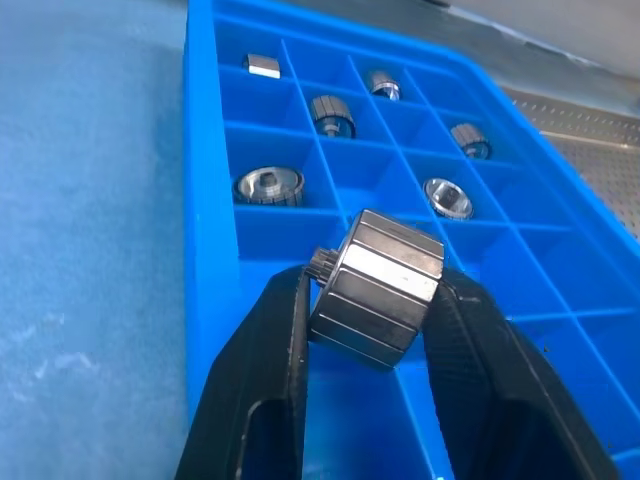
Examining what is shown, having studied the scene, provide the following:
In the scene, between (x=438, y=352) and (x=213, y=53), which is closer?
(x=438, y=352)

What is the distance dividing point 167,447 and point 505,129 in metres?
0.278

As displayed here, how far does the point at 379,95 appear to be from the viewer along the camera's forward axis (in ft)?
0.945

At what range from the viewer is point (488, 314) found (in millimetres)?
72

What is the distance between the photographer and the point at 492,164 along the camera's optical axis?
10.00 inches

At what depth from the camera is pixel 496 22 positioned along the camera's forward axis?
0.650m

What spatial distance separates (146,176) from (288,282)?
0.142 m

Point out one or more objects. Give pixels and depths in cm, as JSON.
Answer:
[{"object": "metal roller", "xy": [384, 269], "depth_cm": 8.3}]

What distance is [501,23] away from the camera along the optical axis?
653 millimetres

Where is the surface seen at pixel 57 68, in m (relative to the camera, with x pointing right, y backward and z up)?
(-0.152, -0.222, 0.101)

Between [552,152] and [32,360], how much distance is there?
291mm

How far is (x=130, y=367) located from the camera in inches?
5.35

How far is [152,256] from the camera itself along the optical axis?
6.56 inches

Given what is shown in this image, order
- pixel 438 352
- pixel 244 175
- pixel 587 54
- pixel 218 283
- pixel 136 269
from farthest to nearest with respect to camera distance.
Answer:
1. pixel 587 54
2. pixel 244 175
3. pixel 136 269
4. pixel 218 283
5. pixel 438 352

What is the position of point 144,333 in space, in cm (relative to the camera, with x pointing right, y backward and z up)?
(-6.6, -14.5, -3.4)

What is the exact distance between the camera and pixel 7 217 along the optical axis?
0.497ft

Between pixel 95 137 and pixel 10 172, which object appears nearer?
pixel 10 172
